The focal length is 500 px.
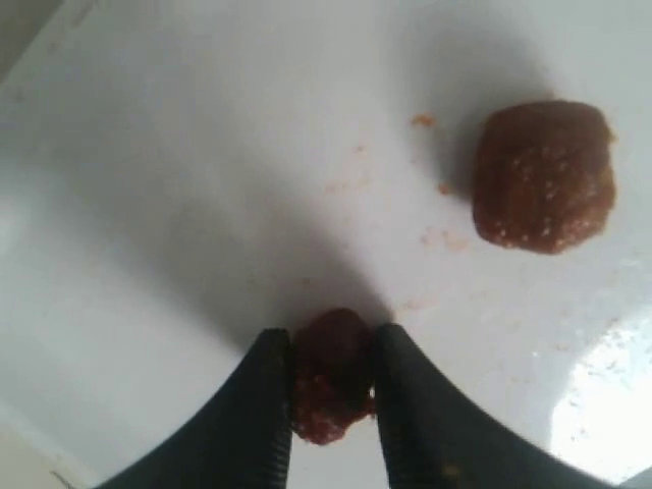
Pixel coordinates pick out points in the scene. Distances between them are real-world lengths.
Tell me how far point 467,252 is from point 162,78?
7.6cm

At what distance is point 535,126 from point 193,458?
0.075m

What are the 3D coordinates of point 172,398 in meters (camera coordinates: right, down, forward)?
(-0.040, 0.046, 0.134)

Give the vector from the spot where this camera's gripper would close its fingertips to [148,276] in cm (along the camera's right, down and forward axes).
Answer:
(-4.4, -2.1, 0.0)

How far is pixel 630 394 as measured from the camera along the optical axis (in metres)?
0.128

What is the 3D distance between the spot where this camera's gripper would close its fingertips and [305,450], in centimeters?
3.4

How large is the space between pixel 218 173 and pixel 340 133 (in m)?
0.028

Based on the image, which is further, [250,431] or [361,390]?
[361,390]

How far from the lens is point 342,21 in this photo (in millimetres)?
98

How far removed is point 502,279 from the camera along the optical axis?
0.382ft

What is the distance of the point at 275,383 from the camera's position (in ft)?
0.306

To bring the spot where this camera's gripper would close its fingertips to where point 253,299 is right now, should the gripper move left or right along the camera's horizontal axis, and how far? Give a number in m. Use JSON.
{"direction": "left", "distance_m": 0.019}

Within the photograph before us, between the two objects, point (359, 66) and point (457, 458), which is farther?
point (359, 66)

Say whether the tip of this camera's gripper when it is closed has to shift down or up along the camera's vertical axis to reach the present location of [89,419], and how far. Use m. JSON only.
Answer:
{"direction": "down", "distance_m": 0.019}

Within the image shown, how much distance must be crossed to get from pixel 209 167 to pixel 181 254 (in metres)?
0.022

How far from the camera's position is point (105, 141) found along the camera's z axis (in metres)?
0.109

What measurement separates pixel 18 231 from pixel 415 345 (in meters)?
0.094

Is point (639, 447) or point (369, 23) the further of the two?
point (639, 447)

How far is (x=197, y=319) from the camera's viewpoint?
124 millimetres

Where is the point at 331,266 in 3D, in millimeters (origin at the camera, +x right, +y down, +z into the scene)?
(2, 10, 117)

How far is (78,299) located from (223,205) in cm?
4.5

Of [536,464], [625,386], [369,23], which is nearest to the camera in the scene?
[536,464]

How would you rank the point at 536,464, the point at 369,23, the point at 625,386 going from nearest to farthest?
1. the point at 536,464
2. the point at 369,23
3. the point at 625,386

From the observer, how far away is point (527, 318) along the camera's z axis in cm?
12.0

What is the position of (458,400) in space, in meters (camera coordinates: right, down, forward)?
(0.022, 0.029, 0.083)

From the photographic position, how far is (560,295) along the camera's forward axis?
0.386ft

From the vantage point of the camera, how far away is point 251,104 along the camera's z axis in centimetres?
10.4
